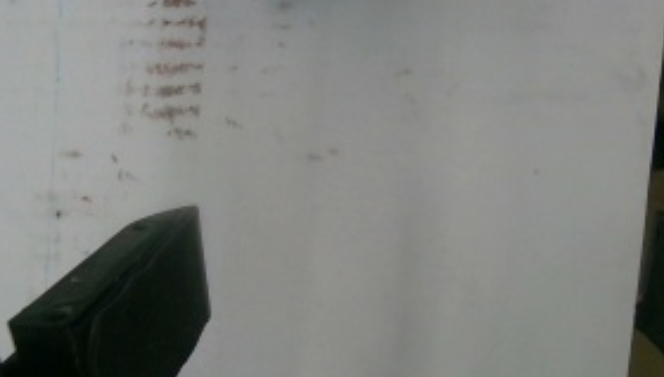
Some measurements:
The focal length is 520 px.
Q: distance between the surface at [41, 373] and the surface at [487, 330]?
a. 0.057 m b. 0.112 m c. 0.222 m
c. 0.222 m
Q: distance between the surface at [290, 228] and the surface at [214, 103]?
a. 0.041 m b. 0.023 m c. 0.074 m
c. 0.074 m
Q: distance between the surface at [354, 371] and the surface at [259, 164]?
a. 0.032 m b. 0.214 m c. 0.061 m d. 0.114 m
d. 0.114 m
Tell me the distance from the viewpoint to the surface at [354, 371].
a. 0.257 m b. 0.789 m c. 0.450 m d. 0.147 m
a. 0.257 m
Quick one: depth of the surface at [259, 164]?
a. 0.517 m b. 0.262 m c. 1.021 m d. 0.133 m
b. 0.262 m
So how far away from us is the surface at [487, 330] in this picture?
a. 0.248 m b. 0.074 m c. 0.040 m d. 0.135 m
a. 0.248 m
